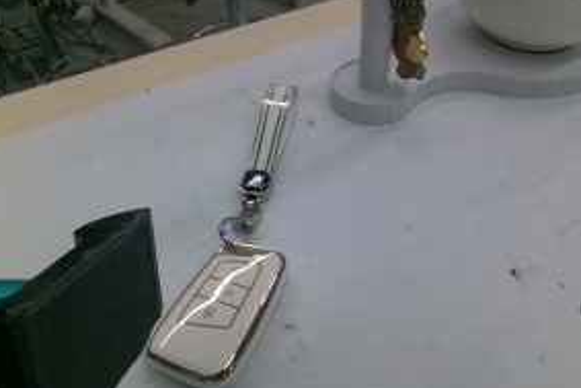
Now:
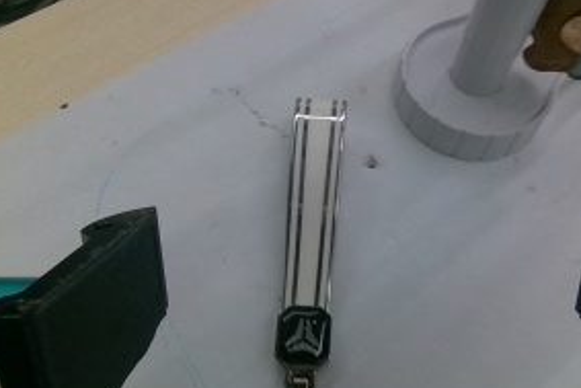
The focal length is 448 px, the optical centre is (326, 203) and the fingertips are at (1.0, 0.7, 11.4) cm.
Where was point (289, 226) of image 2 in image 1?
[255, 142]
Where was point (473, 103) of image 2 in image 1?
[368, 94]
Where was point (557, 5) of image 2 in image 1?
[397, 38]
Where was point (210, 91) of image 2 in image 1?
[227, 88]
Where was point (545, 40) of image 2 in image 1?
[401, 59]
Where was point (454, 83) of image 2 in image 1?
[359, 85]
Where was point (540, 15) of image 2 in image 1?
[395, 45]
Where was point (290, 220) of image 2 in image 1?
[256, 140]
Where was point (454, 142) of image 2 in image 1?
[355, 111]
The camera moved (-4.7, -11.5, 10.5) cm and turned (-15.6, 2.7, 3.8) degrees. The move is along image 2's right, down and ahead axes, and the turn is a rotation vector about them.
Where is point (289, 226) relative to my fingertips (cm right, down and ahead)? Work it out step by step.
Match in image 1: (255, 142)
Lens distortion: small
Corrected for the turn = (255, 142) rotated by (15.6, -2.7, -3.8) degrees = (218, 15)
Parallax in y = 15 - 226 = -211 px
Pixels from centre = 15 - 203 = -188 px
Depth = (focal length * move down - pixels from centre * move ahead) / parallax = (448 * (-11.5) - (-188) * 10.5) / (-211) = (-5152 - (-1974)) / (-211) = -3178 / (-211) = 15.1 cm
Right of the camera = (x - centre x) * depth / focal length = (289 - 326) * 15.1 / 448 = -1.2 cm
Down from the camera = (y - centre y) * depth / focal length = (226 - 203) * 15.1 / 448 = 0.8 cm
Offset = (right, down, depth) - fingertips = (-1.2, 0.8, 15.1) - (1.0, 0.7, 11.4) = (-2.2, 0.1, 3.7) cm
Would closing now pinch that exact spot? no
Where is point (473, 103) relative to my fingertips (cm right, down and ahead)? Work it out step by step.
Match in image 1: (368, 94)
Lens distortion: small
Corrected for the turn = (368, 94) rotated by (15.6, -2.7, -3.8) degrees = (338, -50)
Parallax in y = -50 - 103 = -153 px
Pixels from centre = -50 - 203 = -253 px
Depth = (focal length * move down - pixels from centre * move ahead) / parallax = (448 * (-11.5) - (-253) * 10.5) / (-153) = (-5152 - (-2656.5)) / (-153) = -2495.5 / (-153) = 16.3 cm
Right of the camera = (x - centre x) * depth / focal length = (473 - 326) * 16.3 / 448 = 5.3 cm
Down from the camera = (y - centre y) * depth / focal length = (103 - 203) * 16.3 / 448 = -3.6 cm
Offset = (right, down, depth) - fingertips = (5.3, -3.6, 16.3) - (1.0, 0.7, 11.4) = (4.3, -4.3, 4.9) cm
Would closing now pinch that exact spot? no
